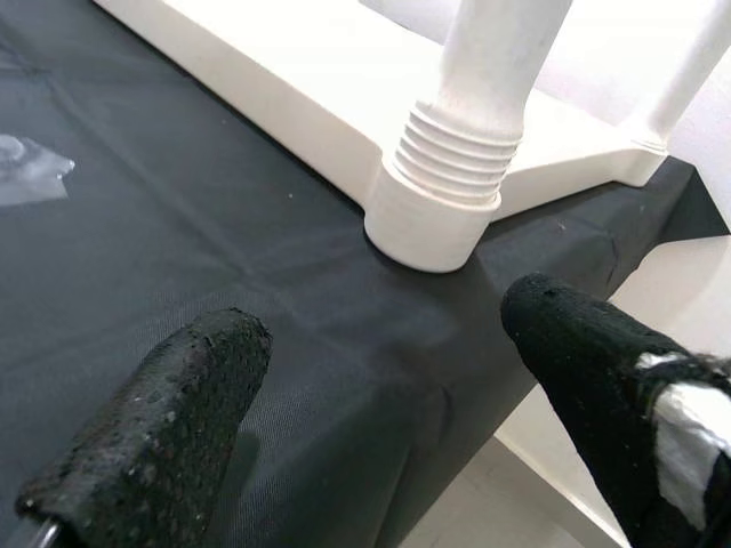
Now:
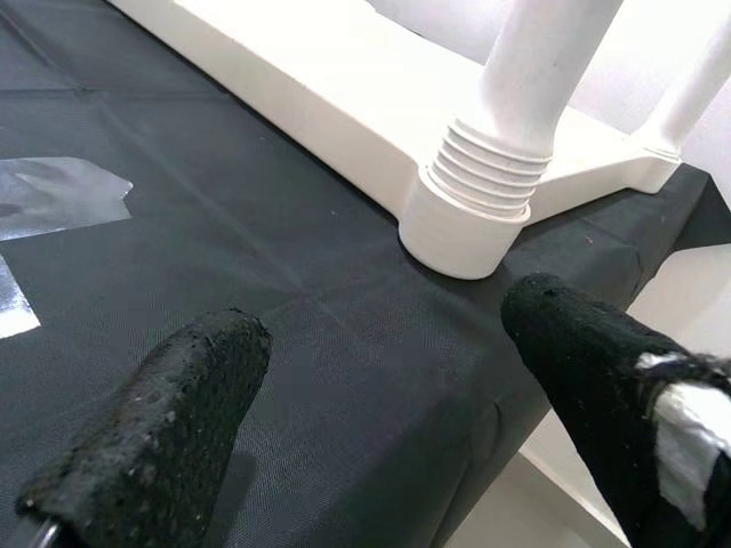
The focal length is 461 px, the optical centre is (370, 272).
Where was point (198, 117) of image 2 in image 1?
[159, 99]
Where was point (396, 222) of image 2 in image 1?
[362, 212]
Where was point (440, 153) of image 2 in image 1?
[402, 139]
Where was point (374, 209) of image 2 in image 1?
[341, 197]
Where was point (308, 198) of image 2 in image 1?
[271, 184]
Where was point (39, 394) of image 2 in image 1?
out of view
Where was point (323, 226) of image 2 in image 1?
[285, 214]
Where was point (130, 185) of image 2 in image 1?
[72, 164]
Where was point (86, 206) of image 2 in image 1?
[19, 188]
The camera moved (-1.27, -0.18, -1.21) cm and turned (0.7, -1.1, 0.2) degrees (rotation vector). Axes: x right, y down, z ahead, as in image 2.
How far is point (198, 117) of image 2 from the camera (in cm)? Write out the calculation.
Match in image 1: (159, 99)
Lens distortion: small
Corrected for the turn = (159, 99) rotated by (-0.7, 1.1, -0.2) degrees = (170, 108)
Shift in x = 170 - 198 = -28 px
Pixels from centre = 170 - 370 = -200 px
Depth = (focal length * move right - pixels from centre * move ahead) / shift = (461 * (-1.27) - (-200) * (-1.21)) / (-28) = (-585.47 - 242) / (-28) = -827.47 / (-28) = 29.6 cm
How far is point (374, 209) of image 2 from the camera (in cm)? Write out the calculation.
Match in image 1: (341, 197)
Lens distortion: small
Corrected for the turn = (341, 197) rotated by (-0.7, 1.1, -0.2) degrees = (350, 203)
Shift in x = 350 - 374 = -24 px
Pixels from centre = 350 - 370 = -20 px
Depth = (focal length * move right - pixels from centre * move ahead) / shift = (461 * (-1.27) - (-20) * (-1.21)) / (-24) = (-585.47 - 24.2) / (-24) = -609.67 / (-24) = 25.4 cm
